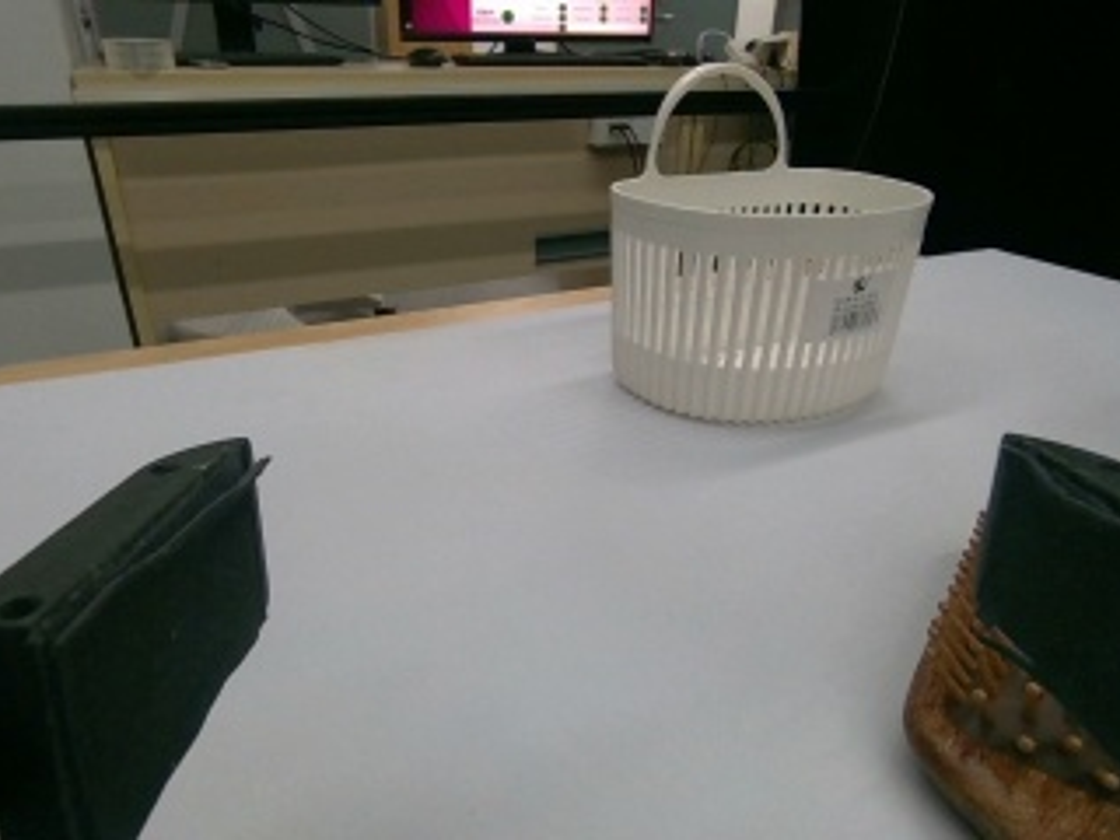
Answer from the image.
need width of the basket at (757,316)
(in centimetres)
It measures about 15.8 centimetres.
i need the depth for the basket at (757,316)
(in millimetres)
It's 336 millimetres away.
